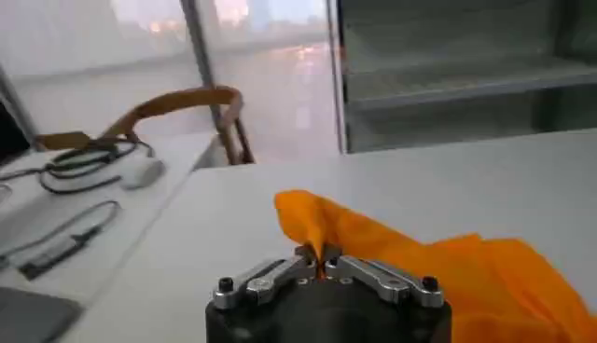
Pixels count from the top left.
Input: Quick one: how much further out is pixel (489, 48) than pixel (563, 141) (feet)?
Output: 2.6 feet
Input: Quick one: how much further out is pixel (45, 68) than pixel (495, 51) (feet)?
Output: 1.3 feet
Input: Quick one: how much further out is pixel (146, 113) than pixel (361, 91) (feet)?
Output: 1.1 feet
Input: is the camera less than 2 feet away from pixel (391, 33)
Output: no
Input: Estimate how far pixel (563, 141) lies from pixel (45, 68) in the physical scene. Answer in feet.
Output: 7.6 feet
